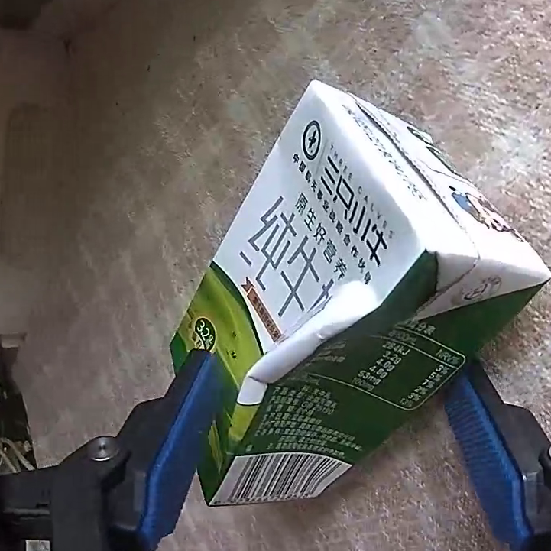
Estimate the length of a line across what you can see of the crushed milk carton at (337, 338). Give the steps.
Actual size: about 7.1 cm
Edge pixels: (230, 227), (410, 414)
Apparent size = sqrt((410 - 230)^2 + (414 - 227)^2) = 260 px
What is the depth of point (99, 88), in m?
0.310
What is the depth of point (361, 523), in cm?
14.3
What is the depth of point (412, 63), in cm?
13.4
